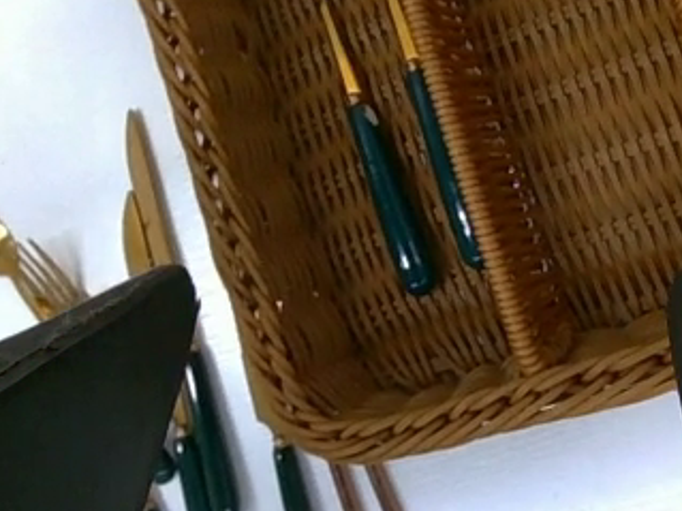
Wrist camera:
Query: I'd like the distance from the camera to pixel (x=217, y=450). Answer in cm.
Result: 40.1 centimeters.
Query: Now determine: pixel (x=674, y=204) or pixel (x=518, y=509), which is farther from the camera?
Result: Pixel (x=518, y=509).
Query: From this vantage point, how far off is pixel (x=450, y=300)? Answer in cm.
Result: 34.3 centimeters.
Query: What is the depth value of pixel (x=193, y=249)? Answer in cm.
Result: 40.2 centimeters.
